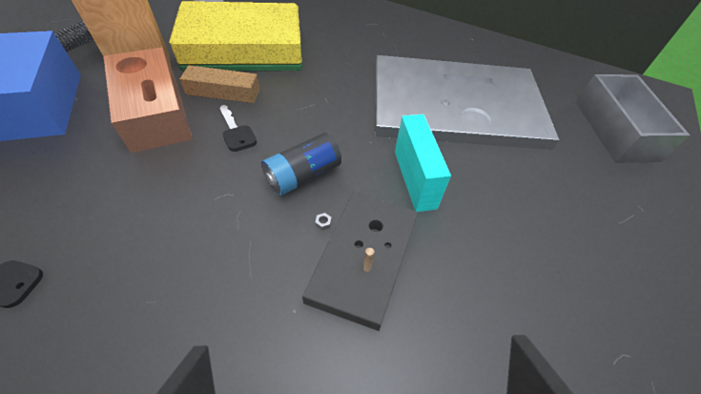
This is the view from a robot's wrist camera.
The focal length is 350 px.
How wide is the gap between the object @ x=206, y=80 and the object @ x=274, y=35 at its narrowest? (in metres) 0.014m.
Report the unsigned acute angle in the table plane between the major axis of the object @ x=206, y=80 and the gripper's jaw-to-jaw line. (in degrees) 7°.
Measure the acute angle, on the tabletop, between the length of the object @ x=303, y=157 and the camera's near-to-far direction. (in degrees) 50°.
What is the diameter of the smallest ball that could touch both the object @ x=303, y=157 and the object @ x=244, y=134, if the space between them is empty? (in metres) 0.035m.
